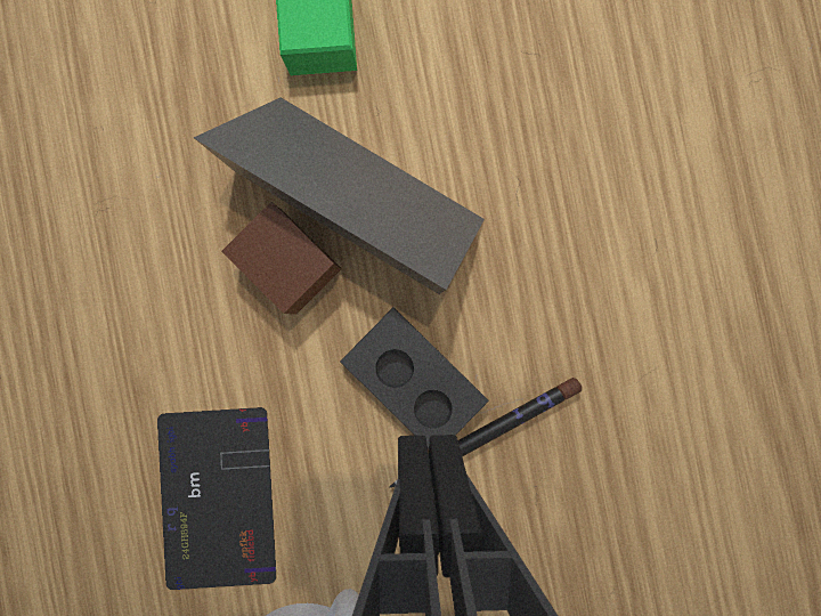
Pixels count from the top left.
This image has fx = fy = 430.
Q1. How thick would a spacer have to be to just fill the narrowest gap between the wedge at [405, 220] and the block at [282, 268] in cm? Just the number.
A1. 0.5

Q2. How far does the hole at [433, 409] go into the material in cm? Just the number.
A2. 0.8

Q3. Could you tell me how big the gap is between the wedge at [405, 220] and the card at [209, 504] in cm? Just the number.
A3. 9.3

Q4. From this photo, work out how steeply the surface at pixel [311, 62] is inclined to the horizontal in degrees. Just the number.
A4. 90

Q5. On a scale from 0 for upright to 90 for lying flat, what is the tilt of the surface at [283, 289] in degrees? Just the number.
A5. 90

